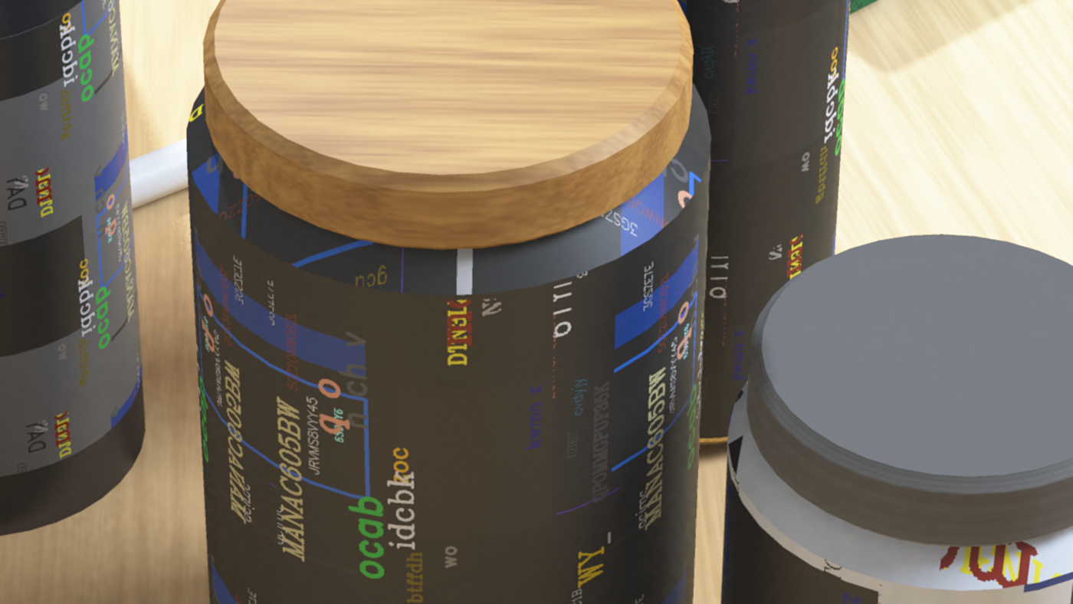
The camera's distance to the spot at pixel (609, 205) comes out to 719 millimeters.
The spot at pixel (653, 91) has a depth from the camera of 723 millimeters.
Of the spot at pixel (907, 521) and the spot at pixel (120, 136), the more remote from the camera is the spot at pixel (120, 136).
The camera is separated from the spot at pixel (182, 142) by 947 millimeters.
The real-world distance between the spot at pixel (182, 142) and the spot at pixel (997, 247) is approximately 245 millimeters.
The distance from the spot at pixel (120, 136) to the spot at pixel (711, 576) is 141 millimeters.
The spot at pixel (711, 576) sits 854 millimeters from the camera.
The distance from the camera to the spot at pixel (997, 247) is 758 millimeters.
